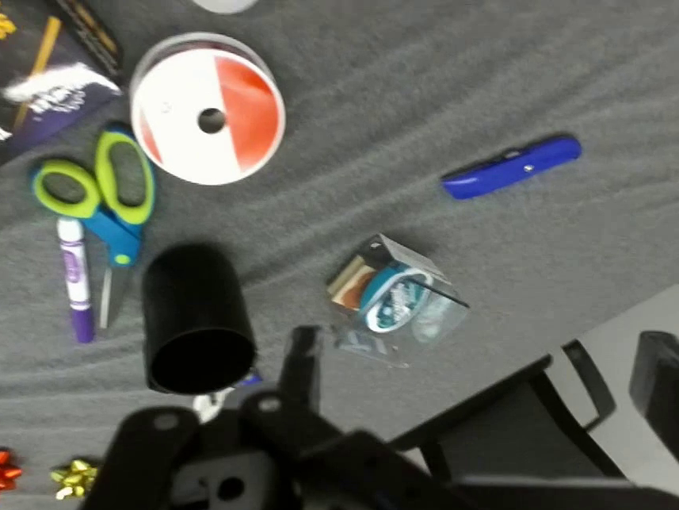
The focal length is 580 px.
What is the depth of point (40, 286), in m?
0.48
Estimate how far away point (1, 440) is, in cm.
59.7
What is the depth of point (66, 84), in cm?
32.6
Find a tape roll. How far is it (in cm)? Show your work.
Location: (205, 96)
Opposite edges: (131, 109), (284, 109)
Apparent span = 284 - 131 = 153 px
Physical span ≈ 10.0 cm
Distance from the camera = focal length * physical span / apparent span = 580 * 10.0 / 153 = 37.9 cm
